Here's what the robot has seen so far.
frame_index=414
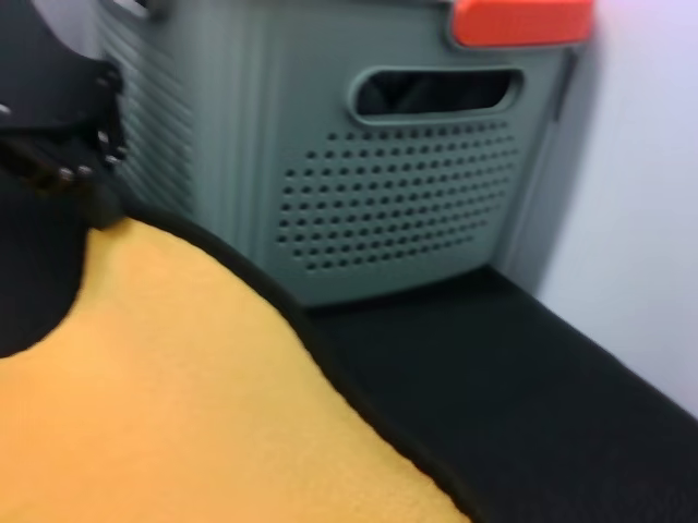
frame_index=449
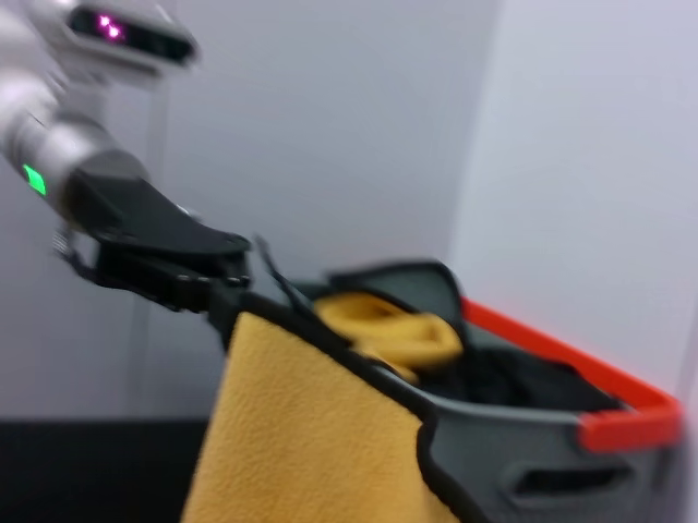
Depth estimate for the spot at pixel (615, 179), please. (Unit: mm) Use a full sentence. The spot at pixel (615, 179) is at a depth of 671 millimeters.
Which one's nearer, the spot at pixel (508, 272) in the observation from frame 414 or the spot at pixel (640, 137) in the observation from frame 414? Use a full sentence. Looking at the spot at pixel (508, 272) in the observation from frame 414 and the spot at pixel (640, 137) in the observation from frame 414, what sits nearer the lens is the spot at pixel (640, 137) in the observation from frame 414.
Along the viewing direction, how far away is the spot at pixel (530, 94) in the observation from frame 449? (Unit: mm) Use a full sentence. The camera is separated from the spot at pixel (530, 94) in the observation from frame 449 by 790 millimeters.
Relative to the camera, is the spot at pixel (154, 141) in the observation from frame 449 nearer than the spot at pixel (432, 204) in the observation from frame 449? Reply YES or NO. YES
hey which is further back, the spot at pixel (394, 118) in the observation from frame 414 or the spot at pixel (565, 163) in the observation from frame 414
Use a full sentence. Of the two, the spot at pixel (394, 118) in the observation from frame 414 and the spot at pixel (565, 163) in the observation from frame 414, the farther is the spot at pixel (565, 163) in the observation from frame 414.
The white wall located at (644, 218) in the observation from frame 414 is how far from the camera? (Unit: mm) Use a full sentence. The white wall located at (644, 218) in the observation from frame 414 appears at a camera distance of 399 millimeters.
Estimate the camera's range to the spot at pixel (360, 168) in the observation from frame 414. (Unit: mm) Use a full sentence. The camera sees the spot at pixel (360, 168) in the observation from frame 414 at a depth of 365 millimeters.
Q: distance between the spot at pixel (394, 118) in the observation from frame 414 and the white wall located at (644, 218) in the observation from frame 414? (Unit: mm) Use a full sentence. The estimated distance from the white wall located at (644, 218) in the observation from frame 414 to the spot at pixel (394, 118) in the observation from frame 414 is 167 millimeters.
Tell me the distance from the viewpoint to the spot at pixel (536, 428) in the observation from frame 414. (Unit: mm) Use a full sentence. Relative to the camera, the spot at pixel (536, 428) in the observation from frame 414 sits at a depth of 354 millimeters.
